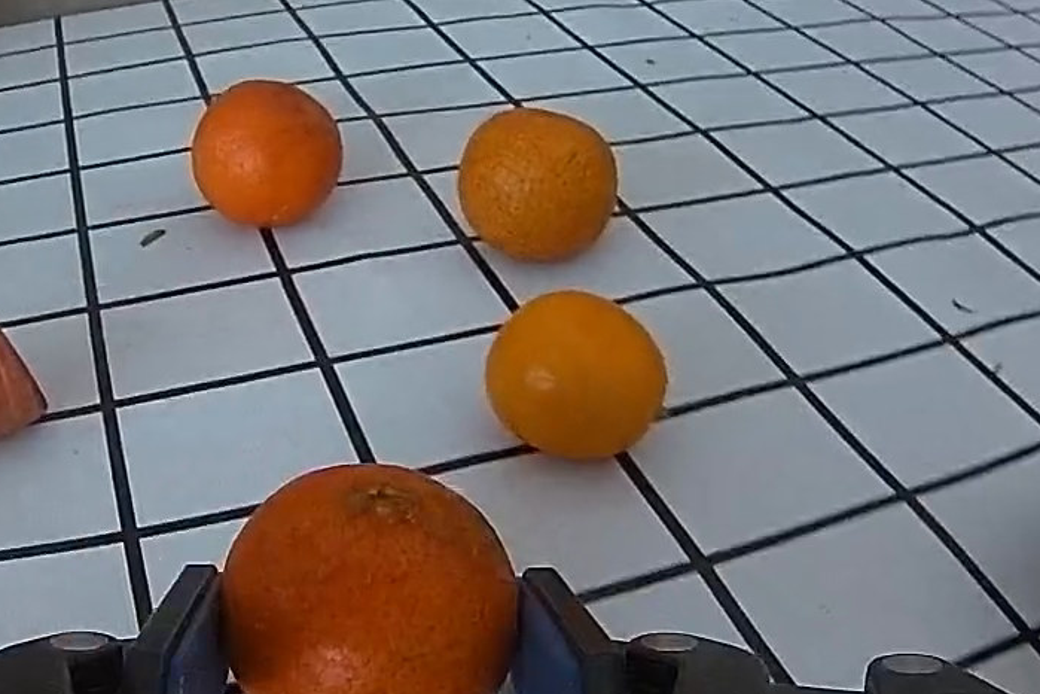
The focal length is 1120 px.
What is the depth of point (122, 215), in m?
0.306
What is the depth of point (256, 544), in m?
0.139
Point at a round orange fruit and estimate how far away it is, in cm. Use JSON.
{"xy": [262, 148], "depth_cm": 27.8}
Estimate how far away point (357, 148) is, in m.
0.336
